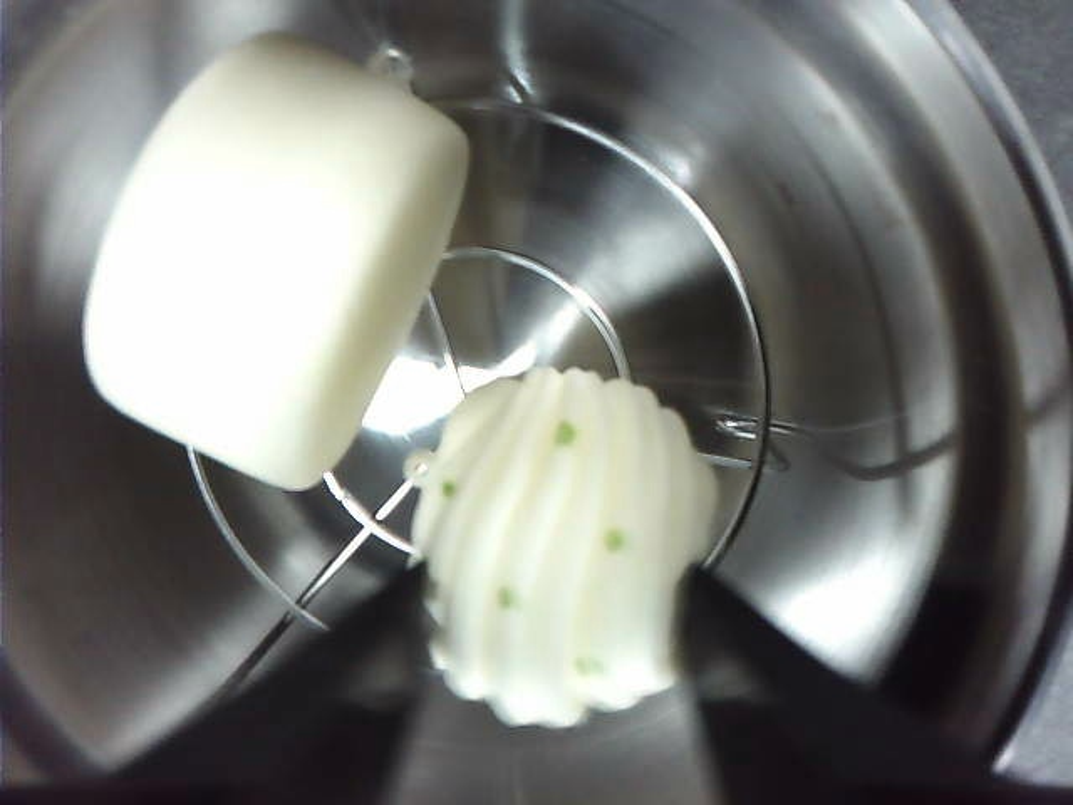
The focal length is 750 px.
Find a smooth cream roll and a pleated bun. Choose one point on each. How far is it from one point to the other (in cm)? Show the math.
Smooth cream roll: pixel (269, 252), depth ≈ 9.2 cm
Pleated bun: pixel (560, 535), depth ≈ 10.3 cm
Gap in the image plane ≈ 5.1 cm
Depth gap = 10.3 - 9.2 = 1.1 cm
Distance = √(gap in the image plane² + depth gap²) = √(5.1² + 1.1²) = 5.2 cm
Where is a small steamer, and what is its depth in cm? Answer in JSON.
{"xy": [872, 252], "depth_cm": 13.1}
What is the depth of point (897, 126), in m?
0.118
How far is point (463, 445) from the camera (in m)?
0.114
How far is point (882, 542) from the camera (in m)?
0.135
